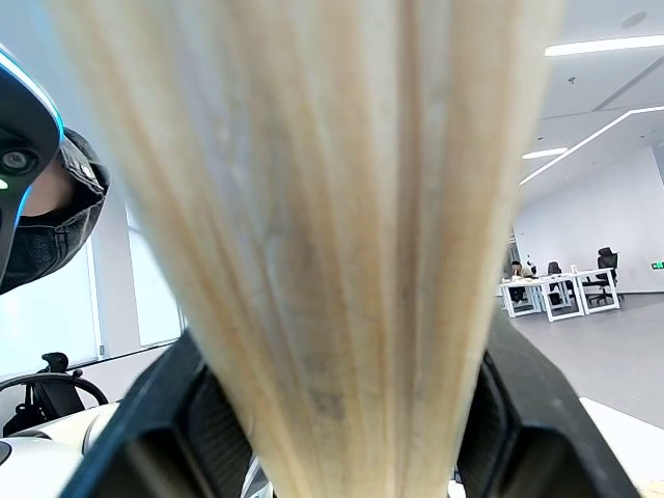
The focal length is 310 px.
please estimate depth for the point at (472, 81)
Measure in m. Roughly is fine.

0.04 metres

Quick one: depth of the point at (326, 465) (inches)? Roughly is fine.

3 inches

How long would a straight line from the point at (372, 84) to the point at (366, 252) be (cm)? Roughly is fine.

2 centimetres

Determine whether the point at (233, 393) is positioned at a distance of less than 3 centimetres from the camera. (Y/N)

N

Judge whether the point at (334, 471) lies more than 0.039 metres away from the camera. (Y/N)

Y

